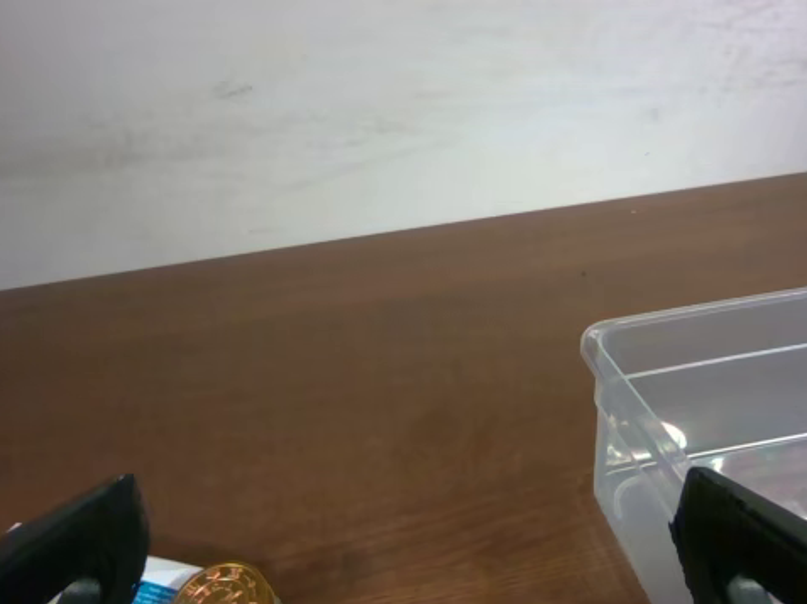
<question>How far is the container at [784, 388] in front of your fingers, counting only the gripper's forward direction? No need to be exact. Answer in a sentence.</question>
<answer>Moving straight along its axis, the tool tip reaches the level of the container at [784, 388] after 178 millimeters.</answer>
<question>For alignment with the container at [784, 388], is a rightward move of the end effector required?</question>
<answer>yes</answer>
